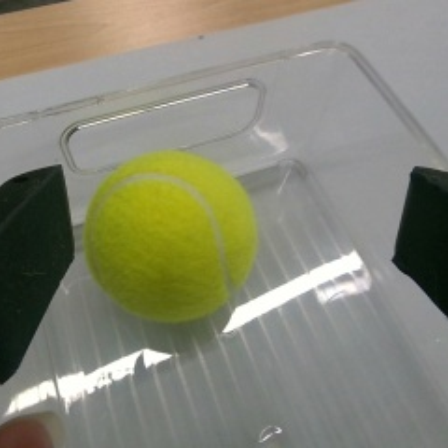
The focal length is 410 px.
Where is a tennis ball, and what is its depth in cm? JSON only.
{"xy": [170, 236], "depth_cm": 14.0}
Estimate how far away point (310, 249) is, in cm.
20.2
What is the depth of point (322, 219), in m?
0.21
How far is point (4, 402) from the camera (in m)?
0.17
